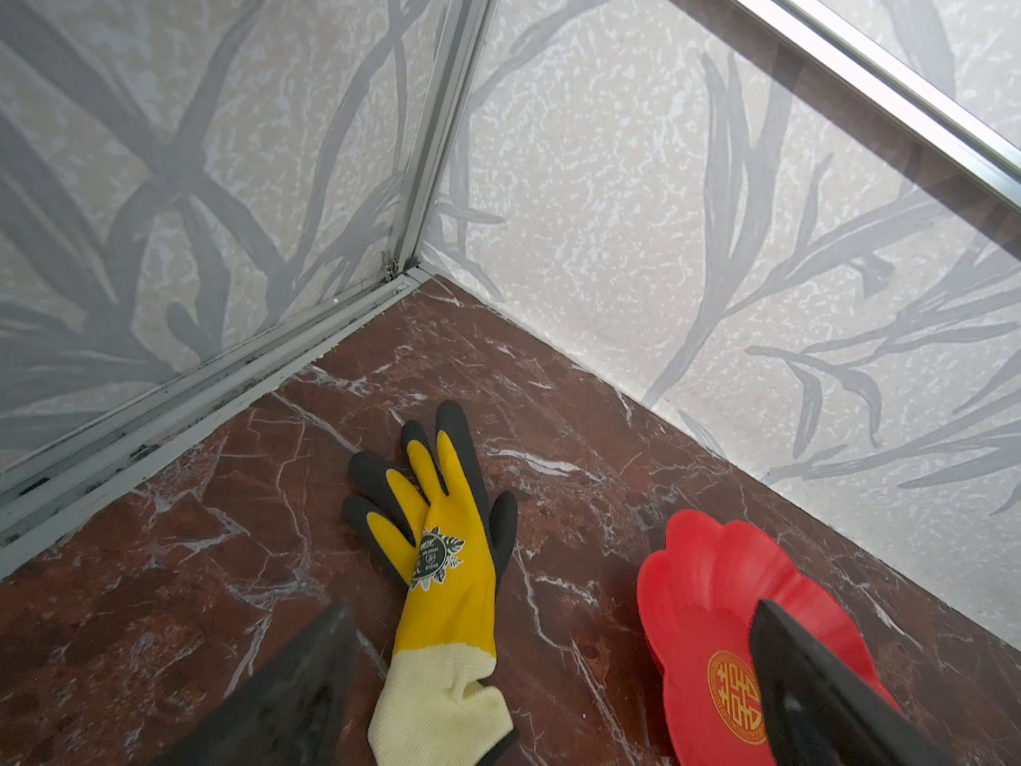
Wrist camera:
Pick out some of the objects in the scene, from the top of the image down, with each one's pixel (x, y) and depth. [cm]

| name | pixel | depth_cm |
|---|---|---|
| yellow and black glove | [451, 549] | 27.0 |
| red plastic tray | [699, 596] | 38.9 |

